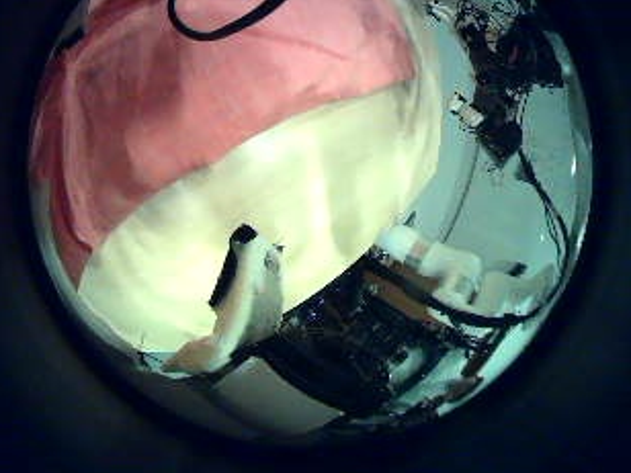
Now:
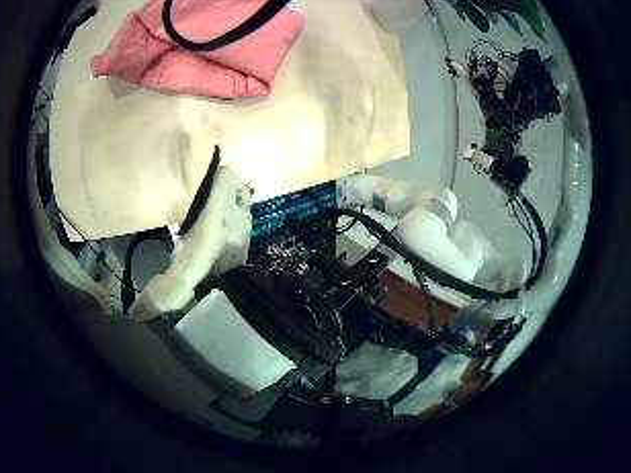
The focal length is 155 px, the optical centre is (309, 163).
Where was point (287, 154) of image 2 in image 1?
[322, 266]
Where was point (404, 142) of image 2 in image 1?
[434, 161]
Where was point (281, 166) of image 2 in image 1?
[317, 277]
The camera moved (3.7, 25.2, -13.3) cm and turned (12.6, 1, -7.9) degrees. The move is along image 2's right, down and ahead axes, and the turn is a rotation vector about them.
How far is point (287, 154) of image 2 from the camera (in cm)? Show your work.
In image 1: (322, 266)
Lens distortion: too large to triangulate
Depth ~ 33.0 cm
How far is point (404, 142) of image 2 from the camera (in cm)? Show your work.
In image 1: (434, 161)
Lens distortion: too large to triangulate
Depth ~ 60.1 cm
